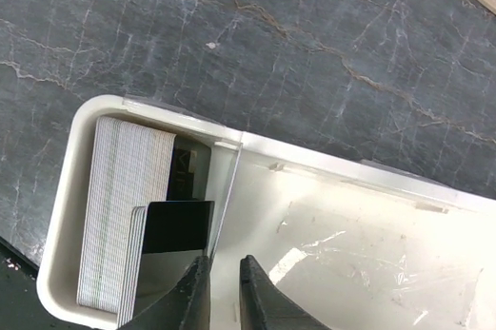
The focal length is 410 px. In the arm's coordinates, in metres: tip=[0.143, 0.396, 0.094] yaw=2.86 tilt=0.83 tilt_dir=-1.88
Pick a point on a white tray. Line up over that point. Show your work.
White tray: at (404, 256)
Going straight down, the gripper lands at: (222, 238)
Gap right in the picture ≈ 0.105 m
Gap up in the picture ≈ -0.010 m
Picture right, in the arm's axes = (cos(yaw), sin(yaw)) = (cos(2.86), sin(2.86)) = (-0.961, 0.278)
Picture up, in the arm's axes = (-sin(yaw), cos(yaw)) = (-0.278, -0.961)
Move = gap right × picture right + gap up × picture up = 0.105 × (-0.961, 0.278) + (-0.010) × (-0.278, -0.961) = (-0.098, 0.039) m
Target = tip + move = (0.143, 0.396) + (-0.098, 0.039) = (0.045, 0.435) m
Length of the move = √((-0.098)² + 0.039²) = 0.105 m
Lined up already (within 0.02 m)? 0.105 ≥ 0.02, so no
